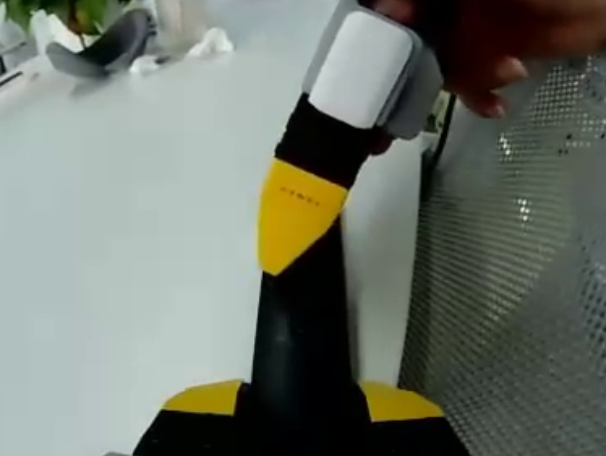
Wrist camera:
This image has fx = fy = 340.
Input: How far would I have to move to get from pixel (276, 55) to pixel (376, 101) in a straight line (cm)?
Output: 39.3cm.
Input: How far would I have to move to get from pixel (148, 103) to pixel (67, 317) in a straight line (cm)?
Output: 26.2cm.
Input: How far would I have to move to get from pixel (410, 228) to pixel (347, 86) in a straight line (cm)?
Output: 12.2cm.
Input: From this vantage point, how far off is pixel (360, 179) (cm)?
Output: 22.1cm.
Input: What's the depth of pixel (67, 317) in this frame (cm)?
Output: 14.6cm.
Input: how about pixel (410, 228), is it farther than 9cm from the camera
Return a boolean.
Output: True
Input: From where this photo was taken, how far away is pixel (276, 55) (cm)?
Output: 42.0cm.
